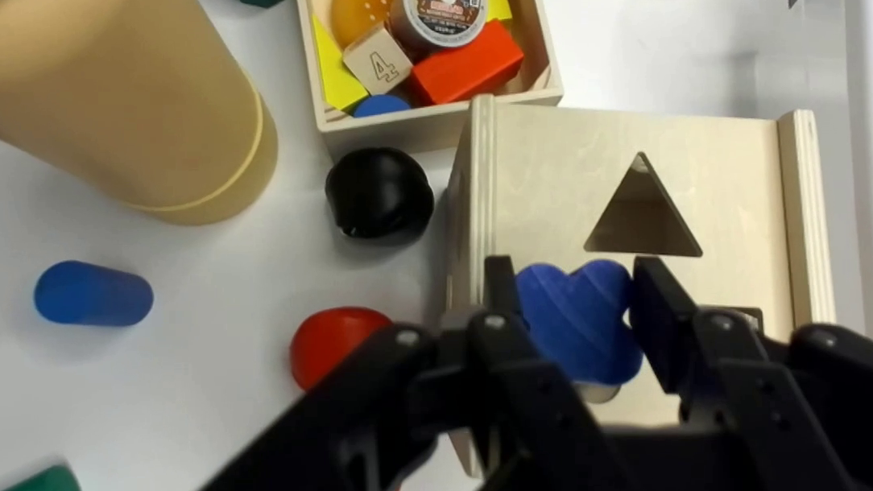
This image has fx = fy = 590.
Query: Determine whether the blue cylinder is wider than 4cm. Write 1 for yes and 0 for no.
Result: 0
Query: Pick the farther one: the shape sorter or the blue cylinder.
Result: blue cylinder
